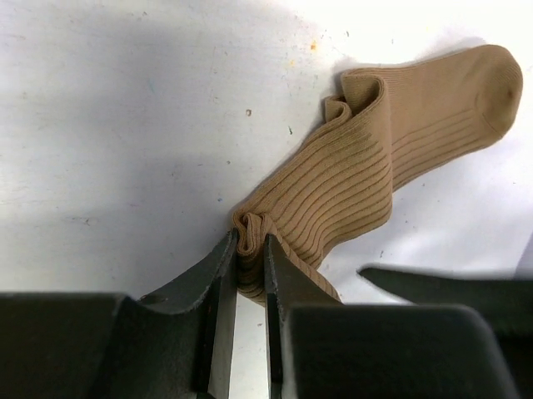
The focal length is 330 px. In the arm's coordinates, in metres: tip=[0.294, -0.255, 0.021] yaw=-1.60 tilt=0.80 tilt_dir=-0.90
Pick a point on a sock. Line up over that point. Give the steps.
Sock: pixel (400, 122)
Going straight down, the gripper lands at: (252, 240)
Offset right in the picture ≈ 0.113 m
Offset up in the picture ≈ 0.042 m
Picture right, in the arm's axes = (cos(yaw), sin(yaw)) = (cos(-1.60), sin(-1.60)) = (-0.029, -1.000)
Picture up, in the arm's axes = (-sin(yaw), cos(yaw)) = (1.000, -0.029)
Move = offset right × picture right + offset up × picture up = 0.113 × (-0.029, -1.000) + 0.042 × (1.000, -0.029) = (0.039, -0.114) m
Goal = tip + move = (0.294, -0.255) + (0.039, -0.114) = (0.333, -0.369) m
Length of the move = √(0.039² + (-0.114)²) = 0.120 m
Lined up already (within 0.02 m)? 0.120 ≥ 0.02, so no
